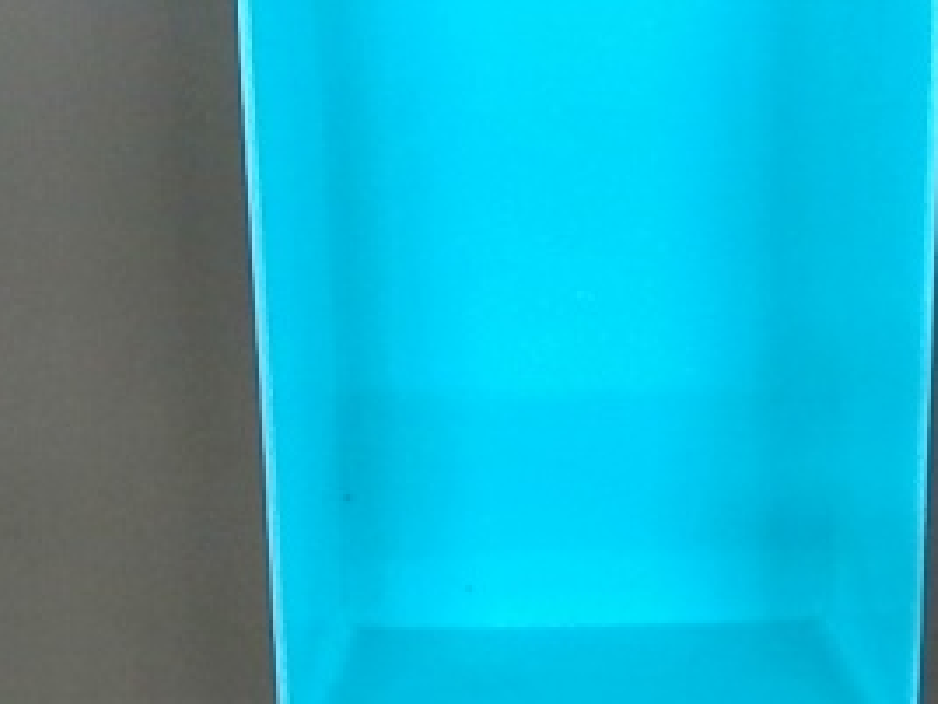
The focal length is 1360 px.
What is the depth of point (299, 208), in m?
0.526
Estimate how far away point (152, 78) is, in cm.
56.2
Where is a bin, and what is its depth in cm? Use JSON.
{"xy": [589, 334], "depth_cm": 57.4}
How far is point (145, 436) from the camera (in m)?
0.587
